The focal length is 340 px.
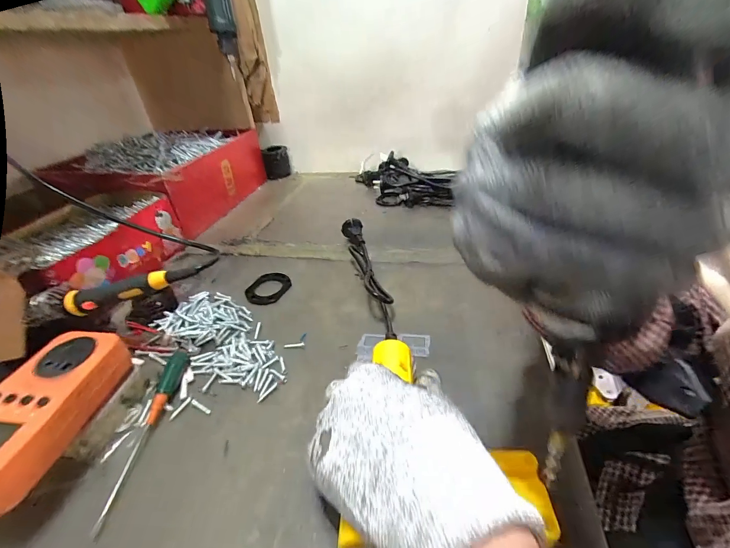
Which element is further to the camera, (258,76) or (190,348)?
(258,76)

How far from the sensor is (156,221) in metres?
0.495

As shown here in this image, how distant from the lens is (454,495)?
14.9 cm

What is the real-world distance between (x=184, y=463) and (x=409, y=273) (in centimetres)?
30.7

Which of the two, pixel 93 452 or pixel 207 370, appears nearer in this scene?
pixel 93 452

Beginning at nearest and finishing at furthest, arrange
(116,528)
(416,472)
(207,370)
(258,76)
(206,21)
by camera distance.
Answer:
(416,472), (116,528), (207,370), (206,21), (258,76)

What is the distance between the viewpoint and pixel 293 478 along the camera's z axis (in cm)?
25.1

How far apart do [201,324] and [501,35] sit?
0.930 m

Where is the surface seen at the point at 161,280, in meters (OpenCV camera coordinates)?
(-0.183, 0.006, 0.311)

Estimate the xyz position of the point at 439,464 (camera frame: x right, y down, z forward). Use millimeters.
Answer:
(36, 90, 163)

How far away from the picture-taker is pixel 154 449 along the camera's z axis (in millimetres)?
273

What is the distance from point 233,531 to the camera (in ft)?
0.739

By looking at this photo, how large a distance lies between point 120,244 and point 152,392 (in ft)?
0.709

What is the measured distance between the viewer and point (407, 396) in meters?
0.201

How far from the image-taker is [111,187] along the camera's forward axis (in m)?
0.545

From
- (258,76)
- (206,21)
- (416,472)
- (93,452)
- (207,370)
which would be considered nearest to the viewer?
(416,472)

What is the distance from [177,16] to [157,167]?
0.233 meters

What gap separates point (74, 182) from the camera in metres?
0.549

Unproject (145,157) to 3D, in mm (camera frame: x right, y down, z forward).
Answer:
(-378, -200, 592)

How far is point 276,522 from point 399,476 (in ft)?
0.383

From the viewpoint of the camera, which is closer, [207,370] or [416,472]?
[416,472]

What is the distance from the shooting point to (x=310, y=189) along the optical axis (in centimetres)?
70.9

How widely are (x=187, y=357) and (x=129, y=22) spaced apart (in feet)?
1.470
